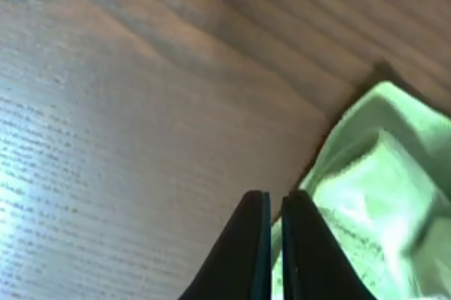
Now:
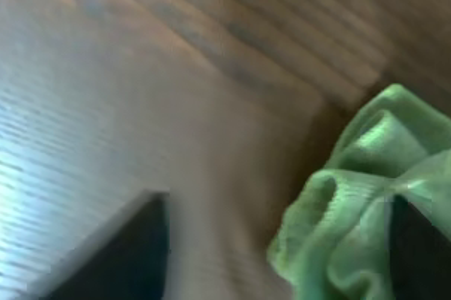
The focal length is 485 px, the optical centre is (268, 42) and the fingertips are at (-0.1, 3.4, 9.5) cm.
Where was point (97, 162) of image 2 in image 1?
[33, 170]
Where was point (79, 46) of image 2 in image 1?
[3, 38]
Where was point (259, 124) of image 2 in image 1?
[218, 118]
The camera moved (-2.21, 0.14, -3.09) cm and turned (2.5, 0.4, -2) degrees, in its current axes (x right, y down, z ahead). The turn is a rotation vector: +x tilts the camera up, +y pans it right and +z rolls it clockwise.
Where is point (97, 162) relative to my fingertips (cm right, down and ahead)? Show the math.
In image 1: (33, 170)
Lens distortion: small
Without the rotation = (33, 170) rotated by (-2.5, -0.4, 2) degrees = (21, 185)
Disparity in x = 21 − 97 = -76 px
Pixels from centre = 21 − 268 = -247 px
Depth = (focal length × move right − pixels from centre × move ahead) ÷ disparity = (485 × (-2.21) − (-247) × (-3.09)) ÷ (-76) = (-1071.85 − 763.23) ÷ (-76) = -1835.08 ÷ (-76) = 24.1 cm
Right of the camera = (x − centre x) × depth ÷ focal length = (97 − 268) × 24.1 ÷ 485 = -8.5 cm
Down from the camera = (y − centre y) × depth ÷ focal length = (162 − 42) × 24.1 ÷ 485 = 6.0 cm
Offset = (right, down, depth) − fingertips = (-8.5, 6.0, 24.1) − (-0.1, 3.4, 9.5) = (-8.4, 2.6, 14.6) cm
Is that point where the fingertips would close? no
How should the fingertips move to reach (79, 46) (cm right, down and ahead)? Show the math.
In image 1: (3, 38)
Lens distortion: small
Without the rotation = (3, 38) rotated by (-2.5, -0.4, 2) degrees = (-2, 50)
Disparity in x = -2 − 79 = -81 px
Pixels from centre = -2 − 268 = -270 px
Depth = (focal length × move right − pixels from centre × move ahead) ÷ disparity = (485 × (-2.21) − (-270) × (-3.09)) ÷ (-81) = (-1071.85 − 834.3) ÷ (-81) = -1906.15 ÷ (-81) = 23.5 cm
Right of the camera = (x − centre x) × depth ÷ focal length = (79 − 268) × 23.5 ÷ 485 = -9.2 cm
Down from the camera = (y − centre y) × depth ÷ focal length = (46 − 42) × 23.5 ÷ 485 = 0.2 cm
Offset = (right, down, depth) − fingertips = (-9.2, 0.2, 23.5) − (-0.1, 3.4, 9.5) = (-9.1, -3.2, 14.0) cm
Is that point where the fingertips would close? no
